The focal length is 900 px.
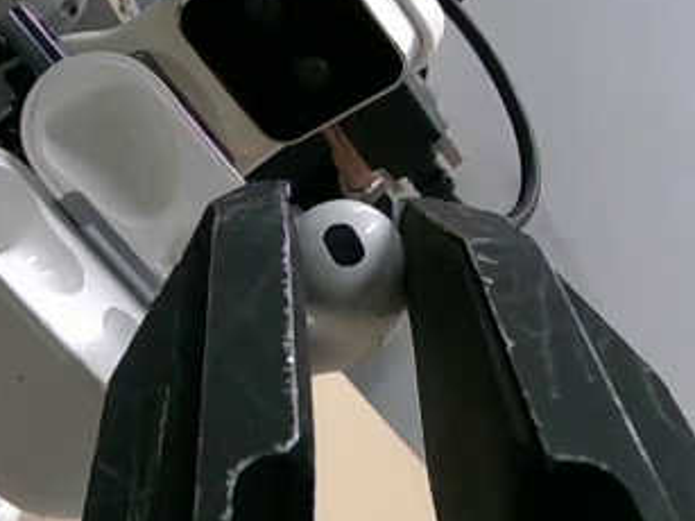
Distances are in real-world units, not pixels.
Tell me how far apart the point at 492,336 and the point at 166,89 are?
0.350 ft

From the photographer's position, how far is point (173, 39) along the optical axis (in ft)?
0.582

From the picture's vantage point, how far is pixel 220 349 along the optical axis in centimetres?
6.7

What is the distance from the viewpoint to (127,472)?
62 millimetres

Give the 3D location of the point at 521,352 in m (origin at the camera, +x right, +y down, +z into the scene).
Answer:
(0.013, 0.007, 0.070)

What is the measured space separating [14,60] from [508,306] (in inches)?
4.68

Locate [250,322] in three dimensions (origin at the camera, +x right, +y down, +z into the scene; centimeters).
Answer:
(-0.8, 0.5, 6.9)

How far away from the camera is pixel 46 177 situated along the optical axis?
0.494 feet

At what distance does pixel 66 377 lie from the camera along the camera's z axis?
0.110 m

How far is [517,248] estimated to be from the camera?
82 millimetres

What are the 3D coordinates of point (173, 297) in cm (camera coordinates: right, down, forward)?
(-1.5, 0.3, 7.4)

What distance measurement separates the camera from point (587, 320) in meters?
0.074

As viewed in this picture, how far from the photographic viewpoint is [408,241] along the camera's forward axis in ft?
0.330

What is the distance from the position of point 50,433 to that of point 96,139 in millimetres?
61

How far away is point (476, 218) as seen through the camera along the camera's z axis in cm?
9.1
